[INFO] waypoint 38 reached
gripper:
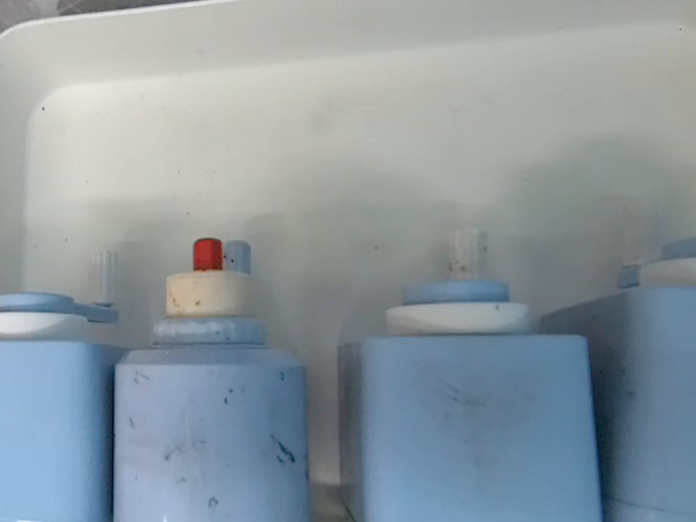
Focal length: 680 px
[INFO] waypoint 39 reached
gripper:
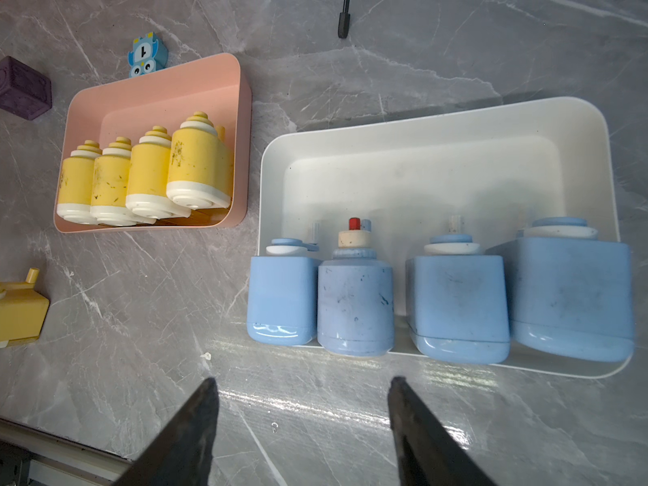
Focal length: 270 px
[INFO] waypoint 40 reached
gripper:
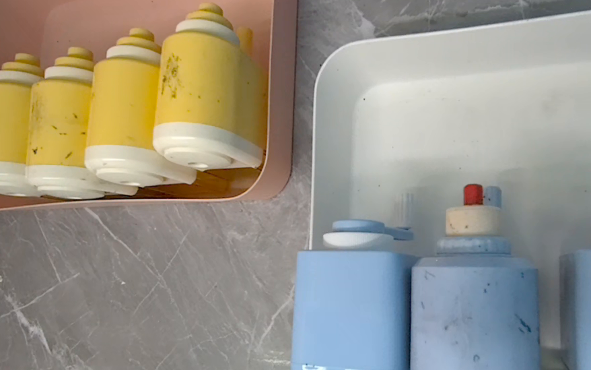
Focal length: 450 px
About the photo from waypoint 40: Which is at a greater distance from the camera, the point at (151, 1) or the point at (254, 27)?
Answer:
point at (151, 1)
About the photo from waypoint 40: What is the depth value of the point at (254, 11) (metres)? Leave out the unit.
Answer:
0.360
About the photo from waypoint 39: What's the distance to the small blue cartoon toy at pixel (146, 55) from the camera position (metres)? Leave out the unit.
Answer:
0.356
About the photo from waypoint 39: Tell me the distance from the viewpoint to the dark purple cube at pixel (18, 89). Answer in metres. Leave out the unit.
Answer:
0.377
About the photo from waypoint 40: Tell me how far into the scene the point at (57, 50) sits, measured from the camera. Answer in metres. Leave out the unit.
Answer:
0.456
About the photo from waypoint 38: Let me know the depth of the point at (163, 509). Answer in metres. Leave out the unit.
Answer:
0.170
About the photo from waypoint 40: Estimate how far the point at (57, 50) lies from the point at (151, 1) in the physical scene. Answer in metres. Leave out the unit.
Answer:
0.103
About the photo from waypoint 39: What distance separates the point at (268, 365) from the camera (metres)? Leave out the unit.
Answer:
0.286
